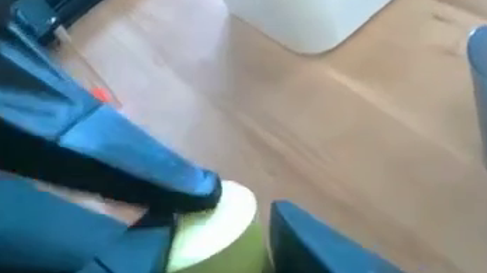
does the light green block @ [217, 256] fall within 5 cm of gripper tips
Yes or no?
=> yes
